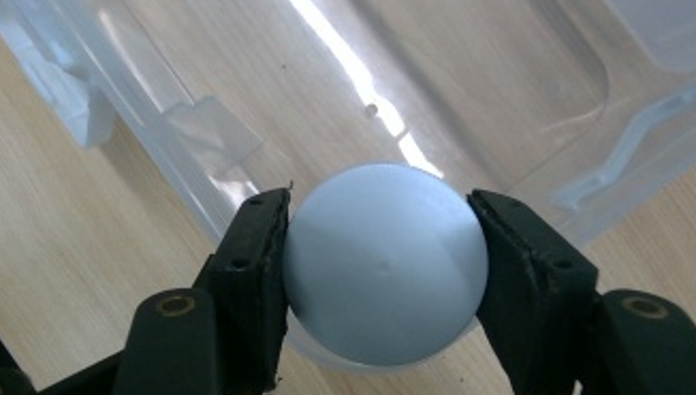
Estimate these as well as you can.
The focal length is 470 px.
* **range to the smooth white plastic ball at (383,261) (millimetres):** 82
* **the surface at (556,182) z-depth (millimetres):** 230
* **camera-to-surface at (225,16) distance (millimetres):** 233
